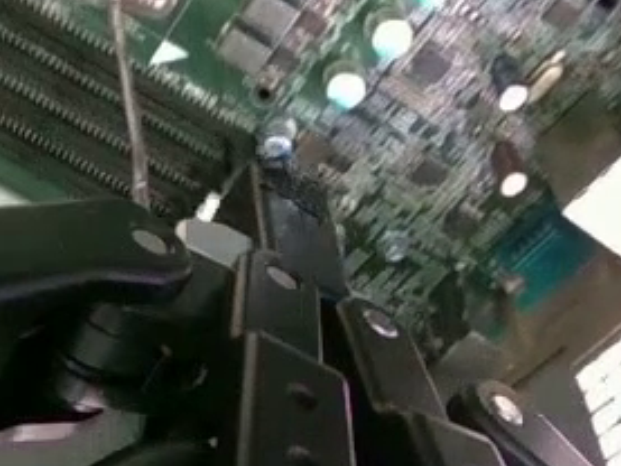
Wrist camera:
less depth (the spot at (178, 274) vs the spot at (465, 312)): the spot at (178, 274)
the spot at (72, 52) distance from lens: 19.5 centimetres
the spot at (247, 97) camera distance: 20.3 centimetres
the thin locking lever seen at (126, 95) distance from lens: 19.6 centimetres
